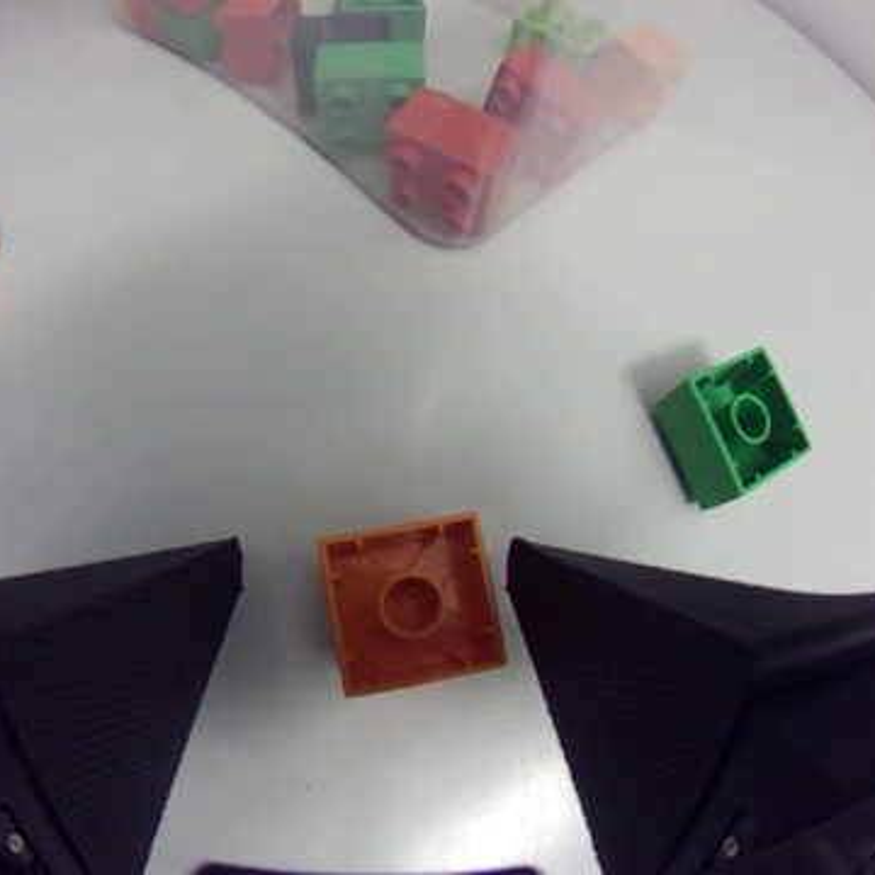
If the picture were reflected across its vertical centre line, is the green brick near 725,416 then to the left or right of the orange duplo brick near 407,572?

left

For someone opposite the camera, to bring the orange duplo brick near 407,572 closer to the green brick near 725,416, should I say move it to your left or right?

left

